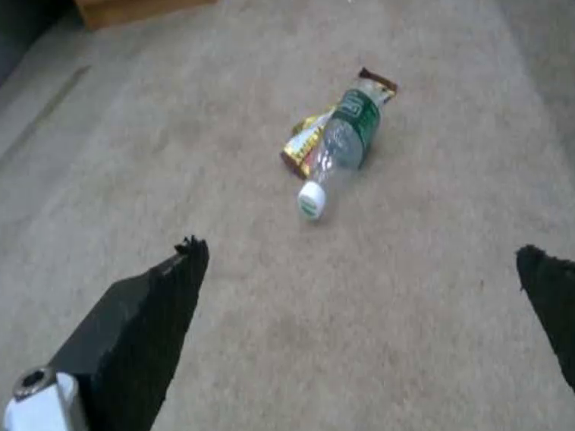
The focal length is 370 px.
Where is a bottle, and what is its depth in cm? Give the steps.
Location: (340, 153)
Edges: (321, 139), (364, 160)
Apparent size = √((364 - 321)² + (160 - 139)²) = 48 px
True size ≈ 5.9 cm
Depth = focal length × true size / apparent size = 370 × 5.9 / 48 = 45.5 cm
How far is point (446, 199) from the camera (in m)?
0.447
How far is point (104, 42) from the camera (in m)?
1.017
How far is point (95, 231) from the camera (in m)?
0.549
